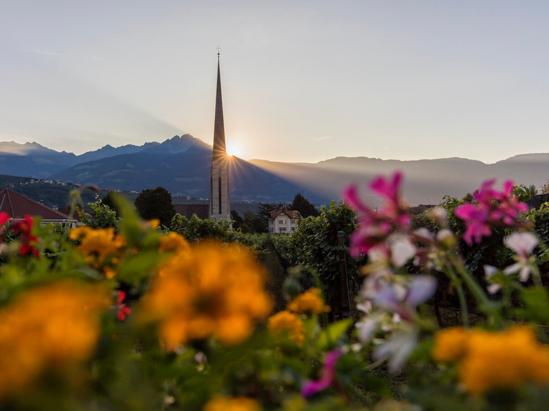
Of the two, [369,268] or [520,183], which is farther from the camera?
[520,183]

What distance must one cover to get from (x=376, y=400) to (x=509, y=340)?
0.69 metres

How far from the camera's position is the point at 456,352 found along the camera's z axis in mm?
518

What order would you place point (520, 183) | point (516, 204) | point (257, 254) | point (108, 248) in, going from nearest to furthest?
point (108, 248) → point (516, 204) → point (520, 183) → point (257, 254)

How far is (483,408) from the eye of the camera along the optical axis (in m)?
0.46

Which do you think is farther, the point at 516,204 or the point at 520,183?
the point at 520,183

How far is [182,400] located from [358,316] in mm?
9338

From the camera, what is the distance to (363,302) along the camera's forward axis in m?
0.94

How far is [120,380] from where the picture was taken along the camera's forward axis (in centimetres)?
56

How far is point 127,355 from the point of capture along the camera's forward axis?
2.05ft

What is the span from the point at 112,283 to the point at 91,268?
133 mm

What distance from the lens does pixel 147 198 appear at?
4781cm

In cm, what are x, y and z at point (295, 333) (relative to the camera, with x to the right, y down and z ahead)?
(4, 25, 83)

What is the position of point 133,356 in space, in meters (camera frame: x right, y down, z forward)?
(-0.27, 0.29, 0.79)

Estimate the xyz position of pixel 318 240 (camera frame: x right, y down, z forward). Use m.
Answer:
(1.01, 0.79, 9.44)

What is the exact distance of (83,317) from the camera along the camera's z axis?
42cm

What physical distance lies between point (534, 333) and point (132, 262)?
647 millimetres

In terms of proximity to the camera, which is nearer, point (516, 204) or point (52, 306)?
point (52, 306)

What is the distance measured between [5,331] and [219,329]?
21 cm

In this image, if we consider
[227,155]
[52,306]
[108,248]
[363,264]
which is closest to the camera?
[52,306]

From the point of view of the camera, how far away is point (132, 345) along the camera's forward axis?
0.69 metres

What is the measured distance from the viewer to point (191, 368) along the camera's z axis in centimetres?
76

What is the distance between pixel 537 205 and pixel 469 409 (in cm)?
2193
